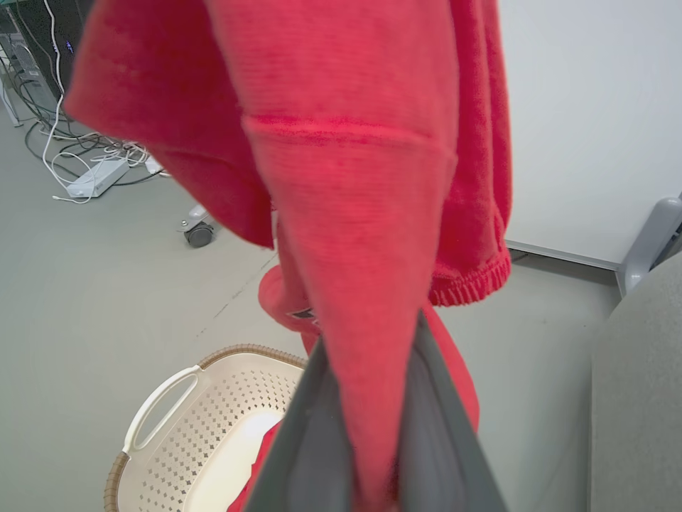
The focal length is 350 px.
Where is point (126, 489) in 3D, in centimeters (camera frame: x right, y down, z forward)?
(-23.3, 25.4, 39.2)

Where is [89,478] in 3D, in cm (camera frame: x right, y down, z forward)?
(-36.6, 32.3, 52.6)

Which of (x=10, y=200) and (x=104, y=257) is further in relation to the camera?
(x=10, y=200)

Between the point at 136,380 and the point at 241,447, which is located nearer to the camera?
the point at 241,447

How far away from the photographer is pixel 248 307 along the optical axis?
73.4 cm

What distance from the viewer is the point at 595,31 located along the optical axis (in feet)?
1.42

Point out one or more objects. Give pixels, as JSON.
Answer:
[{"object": "basket", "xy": [162, 398]}]

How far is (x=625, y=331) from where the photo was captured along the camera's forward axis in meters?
0.38

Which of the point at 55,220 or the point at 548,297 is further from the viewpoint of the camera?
the point at 55,220

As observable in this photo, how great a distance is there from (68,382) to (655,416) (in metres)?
0.85

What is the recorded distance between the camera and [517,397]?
0.54 meters

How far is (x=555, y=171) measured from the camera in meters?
0.57

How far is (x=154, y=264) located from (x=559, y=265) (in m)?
0.94

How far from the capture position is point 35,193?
1159 millimetres

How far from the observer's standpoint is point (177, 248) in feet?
2.94

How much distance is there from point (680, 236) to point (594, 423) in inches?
16.58

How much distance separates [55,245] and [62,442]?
0.58 metres

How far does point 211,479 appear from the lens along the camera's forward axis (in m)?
0.49
